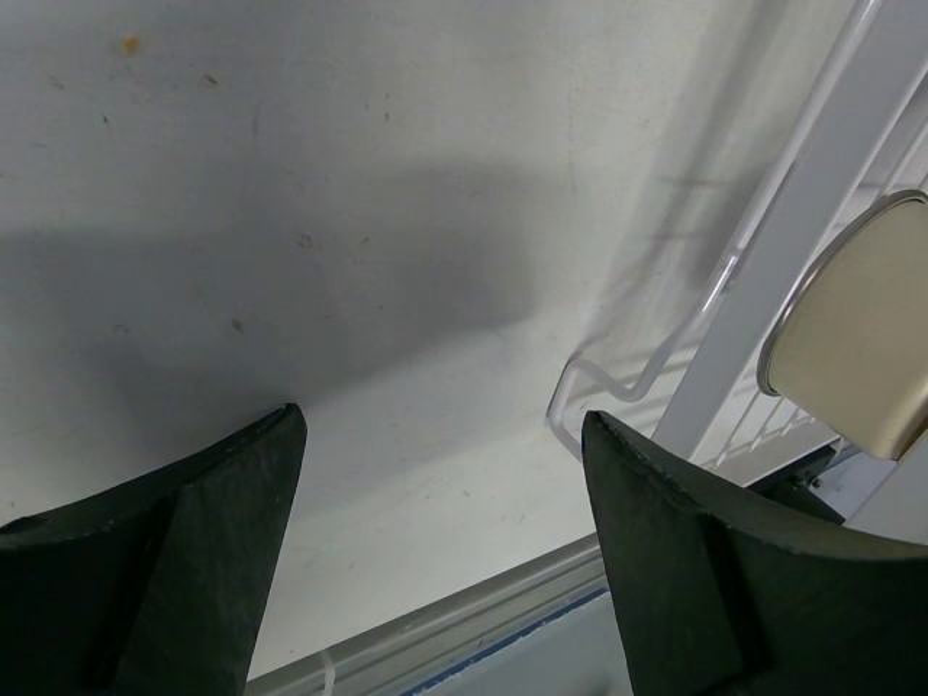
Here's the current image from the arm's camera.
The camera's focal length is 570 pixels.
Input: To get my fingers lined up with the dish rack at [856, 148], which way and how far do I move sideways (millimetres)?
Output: right by 90 millimetres
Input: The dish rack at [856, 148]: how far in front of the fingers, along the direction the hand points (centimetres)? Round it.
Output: roughly 3 centimetres
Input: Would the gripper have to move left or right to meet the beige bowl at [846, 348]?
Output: right
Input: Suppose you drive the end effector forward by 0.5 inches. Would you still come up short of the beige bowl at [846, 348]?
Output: yes
